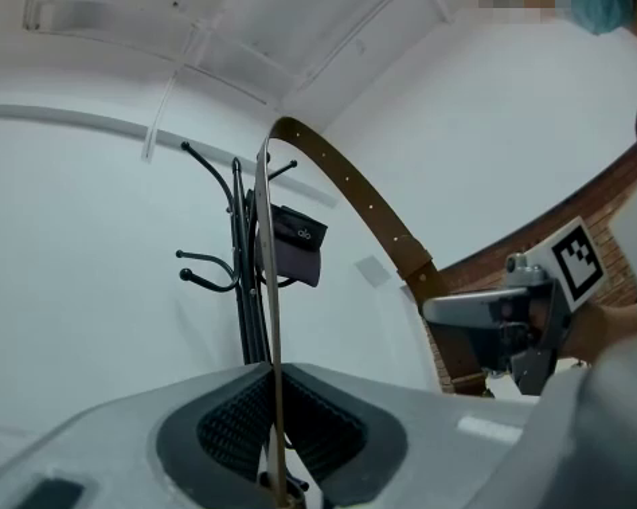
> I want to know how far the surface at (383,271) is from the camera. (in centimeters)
137.3 cm
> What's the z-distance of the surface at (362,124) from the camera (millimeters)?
1761 mm
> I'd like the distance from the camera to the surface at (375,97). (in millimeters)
1694 mm
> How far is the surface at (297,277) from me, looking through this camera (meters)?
0.354 m
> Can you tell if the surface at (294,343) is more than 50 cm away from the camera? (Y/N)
Y
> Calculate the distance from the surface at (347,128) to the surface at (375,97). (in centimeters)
40.7 cm
